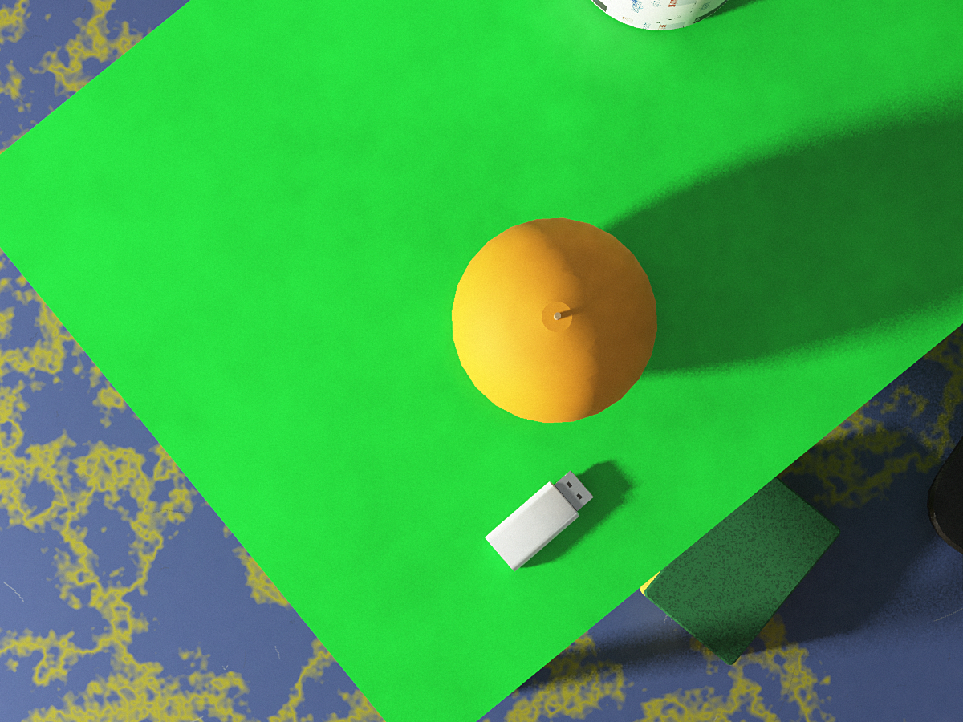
Input: Give the depth of the sponge at (743, 569) relative to the camera.
Output: I'd estimate 130.9cm.
Input: What is the distance between the camera and the plug at (539, 520)?
Output: The depth is 103.9cm.
Input: What depth would a depth sensor at the camera report for the surface at (275, 660)?
Output: 134.5cm from the camera.
Input: What's the 3D distance the plug at (539, 520) to the surface at (620, 614)?
Output: Around 31.8cm.
Input: Tell me how far into the scene the surface at (500, 521) sits, measured from the camera.
Output: 104.6cm from the camera.
Input: Which is farther from the spot the photo was taken from, the surface at (620, 614) or the surface at (727, 402)?
Output: The surface at (620, 614) is the farther one.
Input: Can you tell how far the surface at (286, 17) is from the camera?
Output: 105.2cm, roughly.
